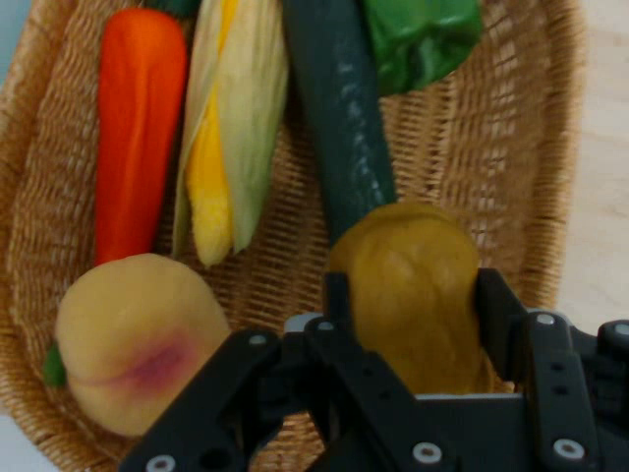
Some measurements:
* **the green pepper z distance from camera (centimetres):** 31
* **the spot at (554,451) z-depth (centimetres):** 10
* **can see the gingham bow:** No
* **long dark cucumber pixel:** (339,109)
* **the spot at (11,17) range from camera (centimetres):** 35
* **fruit position in the image:** (408,266)
